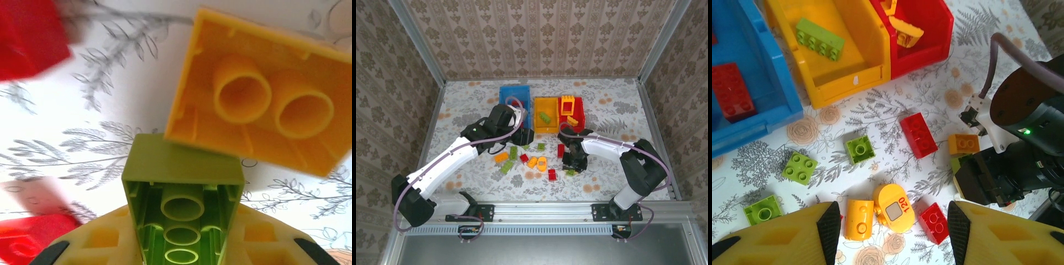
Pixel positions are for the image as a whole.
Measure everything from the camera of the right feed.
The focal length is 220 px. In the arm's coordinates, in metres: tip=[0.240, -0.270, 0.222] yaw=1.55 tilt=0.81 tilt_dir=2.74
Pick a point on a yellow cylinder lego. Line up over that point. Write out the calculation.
Yellow cylinder lego: pixel (859, 219)
Going straight down, the gripper lands at: (835, 201)
Error right in the picture ~ 0.026 m
Error up in the picture ~ -0.021 m
Picture right, in the arm's axes = (cos(yaw), sin(yaw)) = (cos(1.55), sin(1.55)) = (0.021, 1.000)
Picture up, in the arm's axes = (-sin(yaw), cos(yaw)) = (-1.000, 0.021)
Move = error right * picture right + error up * picture up = 0.026 * (0.021, 1.000) + (-0.021) * (-1.000, 0.021) = (0.022, 0.026) m
New position = tip + move = (0.240, -0.270) + (0.022, 0.026) = (0.262, -0.244) m
Length of the move = sqrt(0.022**2 + 0.026**2) = 0.034 m
Lined up before moving (within 0.02 m)? 0.034 >= 0.02, so no
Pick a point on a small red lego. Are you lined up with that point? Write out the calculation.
Small red lego: pixel (933, 222)
Going straight down, the gripper lands at: (835, 201)
Error right in the picture ~ 0.134 m
Error up in the picture ~ -0.029 m
Picture right, in the arm's axes = (cos(yaw), sin(yaw)) = (cos(1.55), sin(1.55)) = (0.021, 1.000)
Picture up, in the arm's axes = (-sin(yaw), cos(yaw)) = (-1.000, 0.021)
Move = error right * picture right + error up * picture up = 0.134 * (0.021, 1.000) + (-0.029) * (-1.000, 0.021) = (0.032, 0.133) m
New position = tip + move = (0.240, -0.270) + (0.032, 0.133) = (0.272, -0.137) m
Length of the move = sqrt(0.032**2 + 0.133**2) = 0.137 m
Lined up (within 0.02 m)? 0.137 >= 0.02, so no
